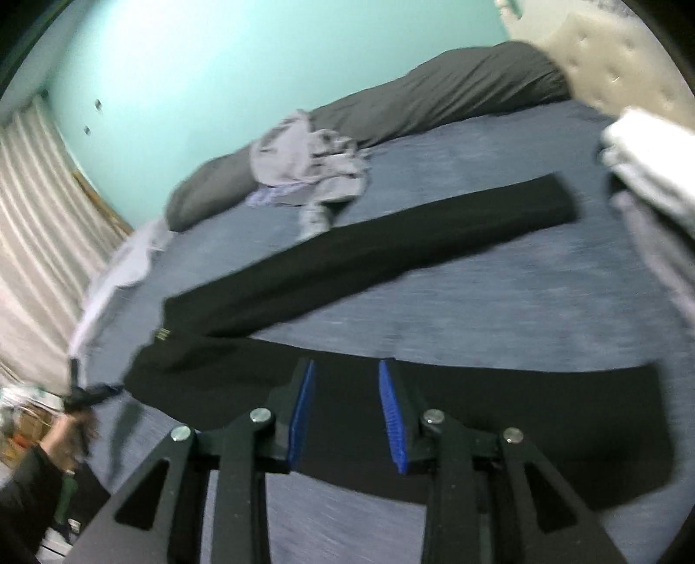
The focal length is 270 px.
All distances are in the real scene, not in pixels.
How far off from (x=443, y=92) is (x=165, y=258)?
4.380 feet

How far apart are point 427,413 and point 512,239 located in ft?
1.02

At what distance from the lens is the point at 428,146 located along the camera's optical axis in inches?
23.97

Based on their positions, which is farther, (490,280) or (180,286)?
(180,286)

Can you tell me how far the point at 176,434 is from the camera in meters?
0.06

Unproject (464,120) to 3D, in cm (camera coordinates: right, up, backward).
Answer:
(35.4, 53.5, -61.5)

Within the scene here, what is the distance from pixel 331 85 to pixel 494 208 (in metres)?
1.01

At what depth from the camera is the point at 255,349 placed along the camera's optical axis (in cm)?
34.4

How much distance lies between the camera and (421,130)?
680 millimetres

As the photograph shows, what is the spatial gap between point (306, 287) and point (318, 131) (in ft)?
2.02

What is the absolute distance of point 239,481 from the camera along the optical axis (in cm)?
4.9

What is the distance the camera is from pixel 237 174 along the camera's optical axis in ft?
2.98

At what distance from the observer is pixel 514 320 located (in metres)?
0.23

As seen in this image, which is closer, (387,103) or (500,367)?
(500,367)

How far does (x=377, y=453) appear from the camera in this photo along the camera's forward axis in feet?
0.68

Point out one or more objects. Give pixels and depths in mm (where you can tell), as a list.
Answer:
- long dark grey pillow [435, 104]: 608 mm
- curtain [35, 217]
- cream headboard [608, 65]

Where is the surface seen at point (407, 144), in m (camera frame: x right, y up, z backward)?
(0.177, 0.446, -0.671)

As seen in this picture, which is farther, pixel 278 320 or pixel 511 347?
pixel 278 320
